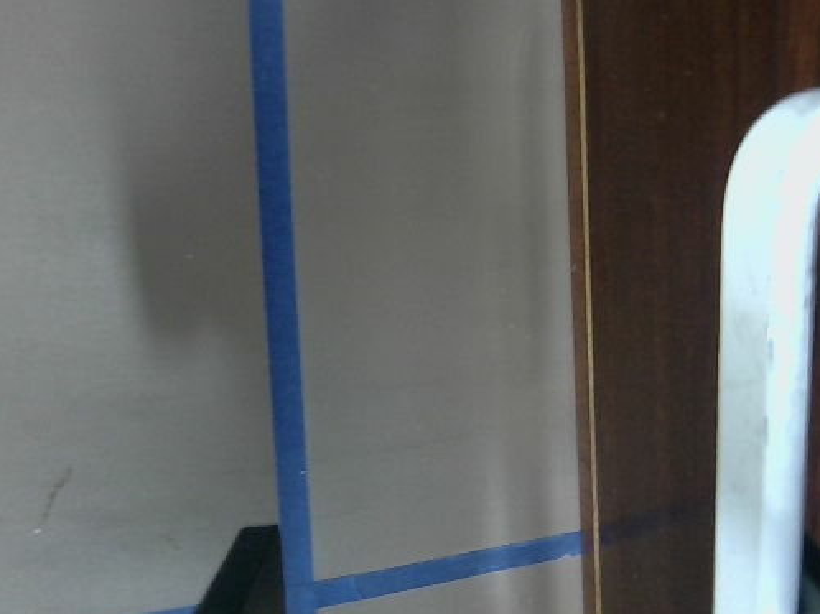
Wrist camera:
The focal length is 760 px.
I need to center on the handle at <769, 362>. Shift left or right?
right

